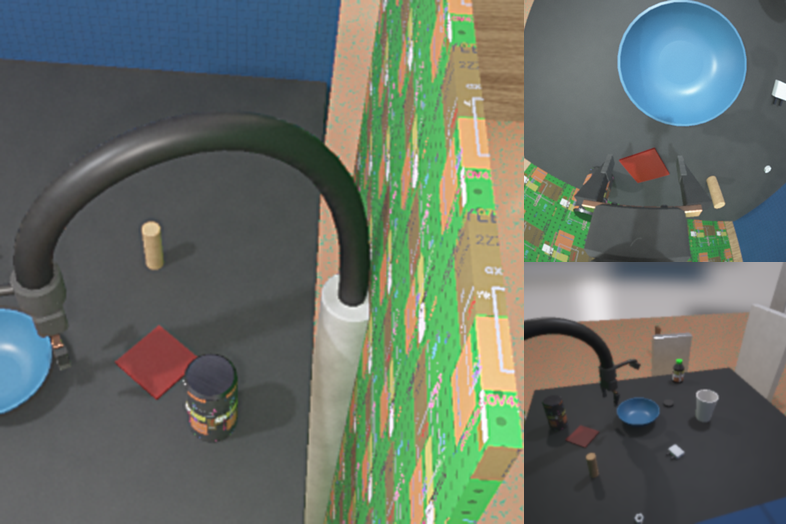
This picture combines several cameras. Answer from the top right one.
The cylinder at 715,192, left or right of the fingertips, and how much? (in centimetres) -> right: 15.0 cm
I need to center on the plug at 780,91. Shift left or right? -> right
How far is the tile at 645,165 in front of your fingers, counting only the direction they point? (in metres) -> 0.102 m
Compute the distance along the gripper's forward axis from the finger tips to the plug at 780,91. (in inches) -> 3.5 in
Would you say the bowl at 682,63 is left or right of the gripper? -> right
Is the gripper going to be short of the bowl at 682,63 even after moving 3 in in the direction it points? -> yes
